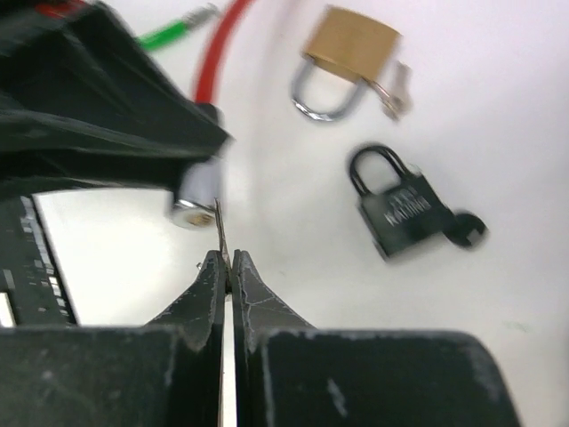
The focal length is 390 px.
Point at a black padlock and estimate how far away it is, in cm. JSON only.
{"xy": [404, 213], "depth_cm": 27.7}
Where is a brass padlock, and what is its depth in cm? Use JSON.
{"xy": [350, 46], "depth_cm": 32.0}
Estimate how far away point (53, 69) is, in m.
0.147
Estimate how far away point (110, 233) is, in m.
0.335
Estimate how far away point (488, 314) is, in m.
0.280
